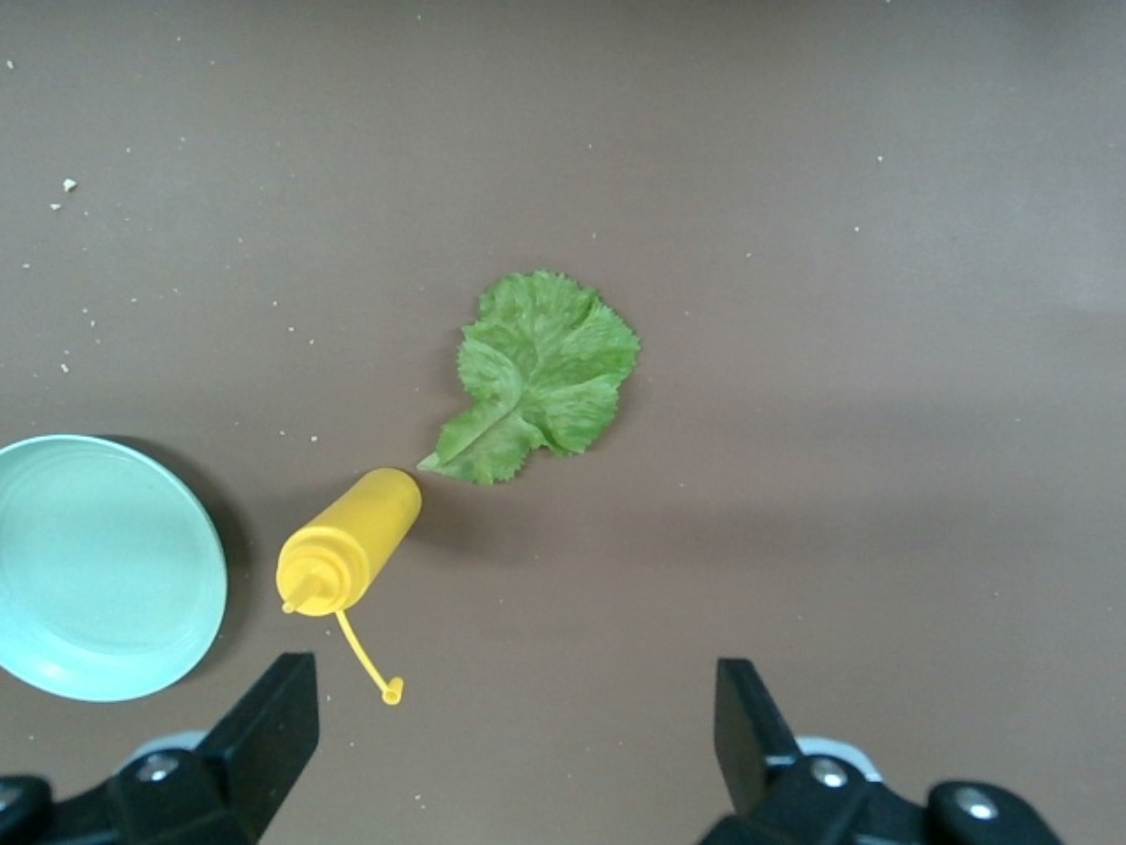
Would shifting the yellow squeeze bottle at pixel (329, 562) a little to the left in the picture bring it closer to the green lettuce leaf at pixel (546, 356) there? No.
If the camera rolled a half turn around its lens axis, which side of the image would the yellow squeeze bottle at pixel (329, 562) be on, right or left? Right.
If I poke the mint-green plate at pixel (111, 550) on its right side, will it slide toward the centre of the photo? No.
